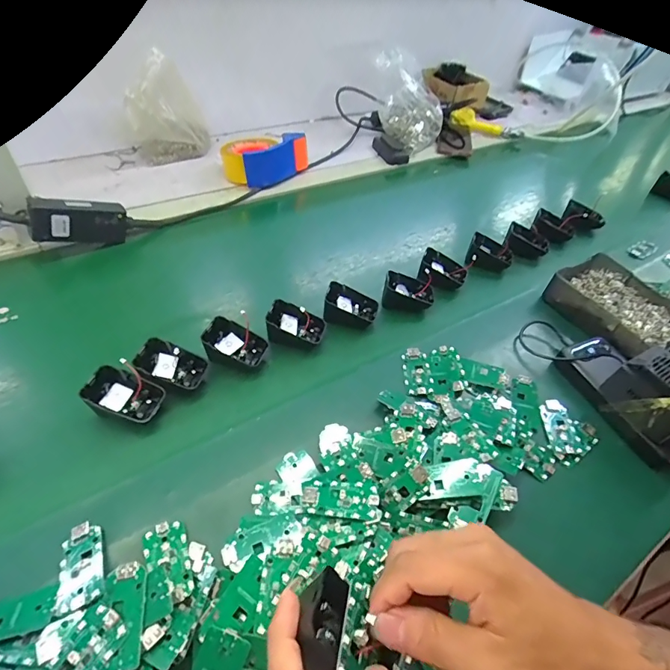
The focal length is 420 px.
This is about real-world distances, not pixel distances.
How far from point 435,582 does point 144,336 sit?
630 millimetres

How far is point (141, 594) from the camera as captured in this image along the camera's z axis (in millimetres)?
288

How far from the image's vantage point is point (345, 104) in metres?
1.07

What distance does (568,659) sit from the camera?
0.653 ft

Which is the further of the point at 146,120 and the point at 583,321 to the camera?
the point at 146,120

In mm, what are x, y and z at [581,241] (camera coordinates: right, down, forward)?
(446, -169, 753)

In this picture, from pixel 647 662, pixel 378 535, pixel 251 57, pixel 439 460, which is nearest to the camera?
pixel 647 662

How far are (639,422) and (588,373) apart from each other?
0.231ft

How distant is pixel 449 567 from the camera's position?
21.3 centimetres

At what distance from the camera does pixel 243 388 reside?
46.9 centimetres

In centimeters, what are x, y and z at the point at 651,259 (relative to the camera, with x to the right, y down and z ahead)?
(53.1, -12.6, 69.6)

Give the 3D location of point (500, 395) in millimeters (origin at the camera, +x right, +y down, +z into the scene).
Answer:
(184, 67, 462)

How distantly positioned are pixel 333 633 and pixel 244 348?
303 mm

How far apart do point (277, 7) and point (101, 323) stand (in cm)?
96.1

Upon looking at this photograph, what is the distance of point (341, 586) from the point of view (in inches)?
9.44

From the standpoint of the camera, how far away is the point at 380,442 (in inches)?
15.48

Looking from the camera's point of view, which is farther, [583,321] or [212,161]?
[212,161]

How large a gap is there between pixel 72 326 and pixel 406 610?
653 millimetres

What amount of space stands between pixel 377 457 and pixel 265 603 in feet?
0.48

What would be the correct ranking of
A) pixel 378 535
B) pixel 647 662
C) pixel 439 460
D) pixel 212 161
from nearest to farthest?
pixel 647 662 < pixel 378 535 < pixel 439 460 < pixel 212 161

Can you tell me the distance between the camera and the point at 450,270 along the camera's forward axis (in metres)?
0.61

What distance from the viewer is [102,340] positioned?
68.9 cm

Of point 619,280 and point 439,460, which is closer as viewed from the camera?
point 439,460
